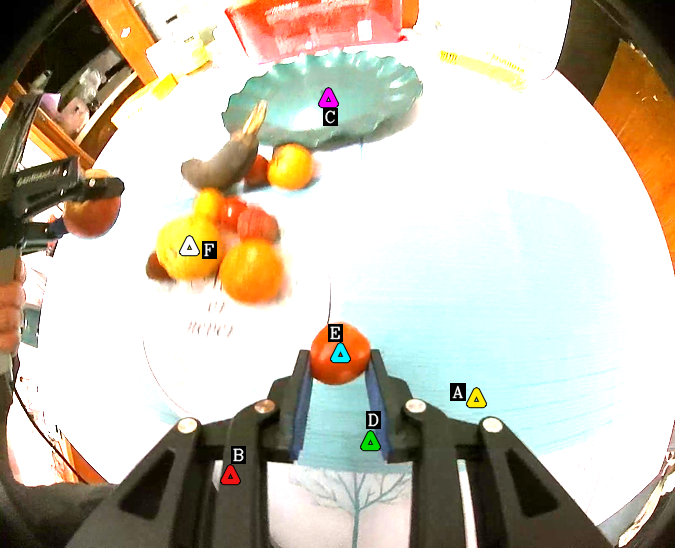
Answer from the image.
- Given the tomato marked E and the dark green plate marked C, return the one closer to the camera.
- the tomato
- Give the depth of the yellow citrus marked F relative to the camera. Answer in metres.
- 0.165 meters
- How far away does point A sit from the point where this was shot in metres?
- 0.148 meters
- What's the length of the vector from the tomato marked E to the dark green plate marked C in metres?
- 0.294 meters
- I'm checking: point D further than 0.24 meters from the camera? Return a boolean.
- false
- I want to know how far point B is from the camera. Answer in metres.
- 0.049 meters
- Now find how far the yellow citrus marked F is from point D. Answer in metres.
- 0.187 meters
